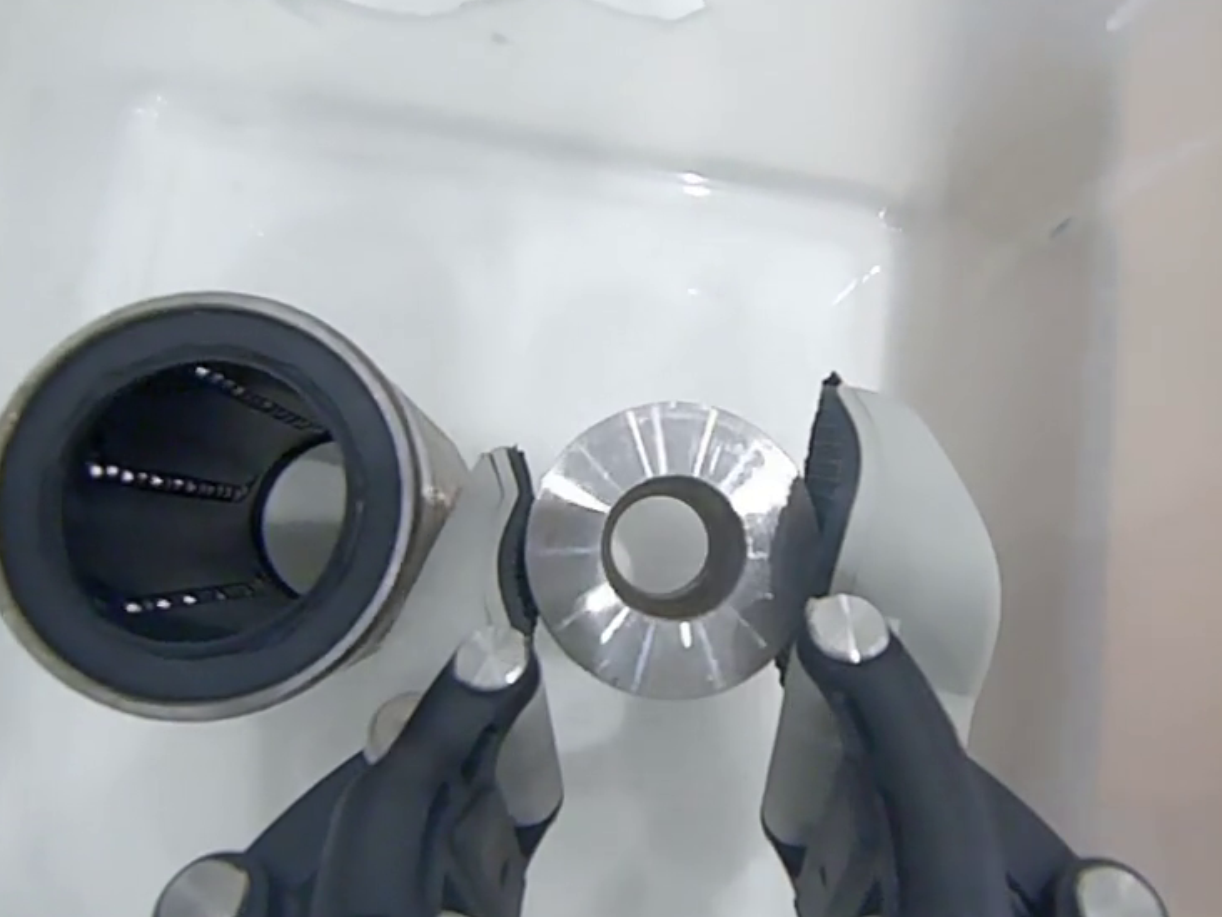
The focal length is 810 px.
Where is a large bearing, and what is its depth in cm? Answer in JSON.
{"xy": [199, 508], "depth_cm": 12.9}
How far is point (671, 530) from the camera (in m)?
0.119
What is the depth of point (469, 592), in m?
0.103
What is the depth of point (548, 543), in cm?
11.5
